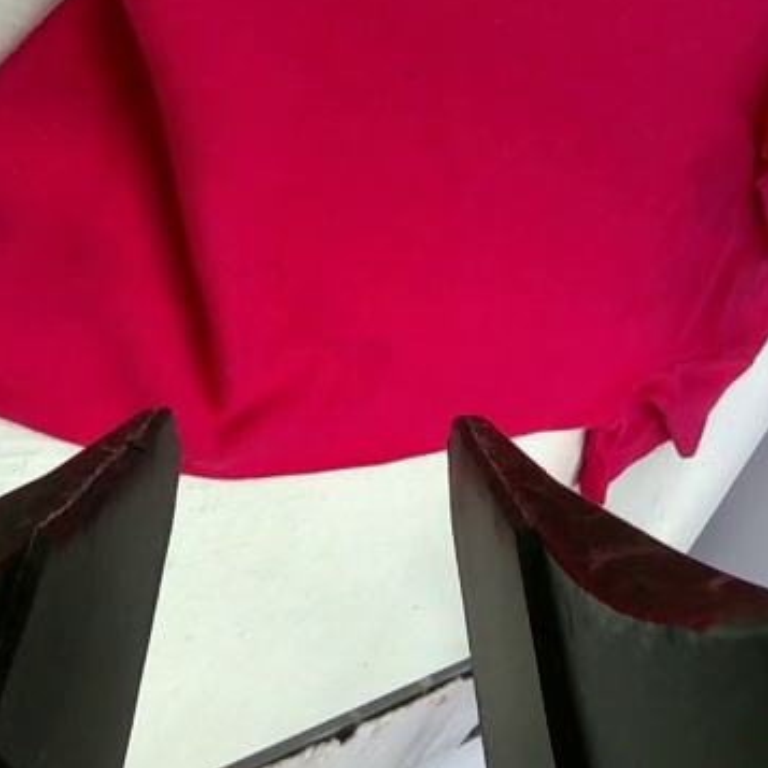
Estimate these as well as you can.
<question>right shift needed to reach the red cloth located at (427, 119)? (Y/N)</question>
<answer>Y</answer>
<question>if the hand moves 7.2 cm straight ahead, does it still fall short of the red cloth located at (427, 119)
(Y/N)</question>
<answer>Y</answer>
